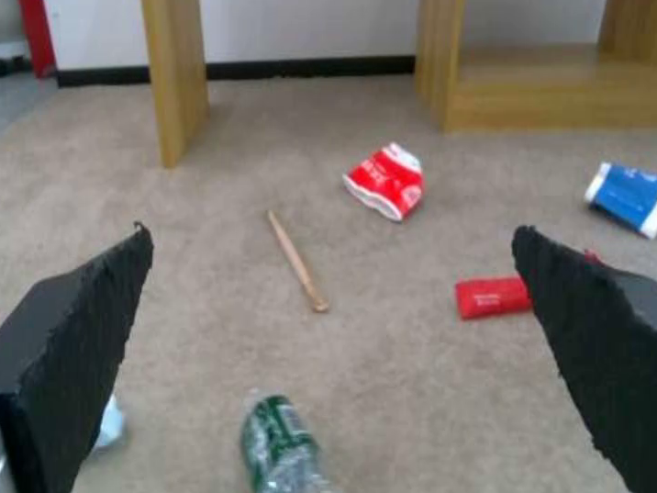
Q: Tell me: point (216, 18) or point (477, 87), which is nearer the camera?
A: Point (477, 87).
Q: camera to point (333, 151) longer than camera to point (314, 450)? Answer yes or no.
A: Yes.
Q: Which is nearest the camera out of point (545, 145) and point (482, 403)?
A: Point (482, 403).
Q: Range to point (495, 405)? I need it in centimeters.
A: 50.8 centimetres.
